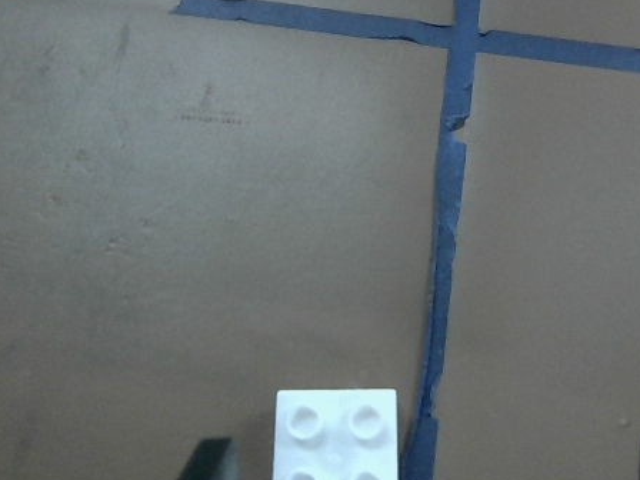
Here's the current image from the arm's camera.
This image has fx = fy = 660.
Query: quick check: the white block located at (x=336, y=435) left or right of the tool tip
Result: left
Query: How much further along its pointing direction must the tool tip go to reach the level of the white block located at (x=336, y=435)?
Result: 1.0 centimetres
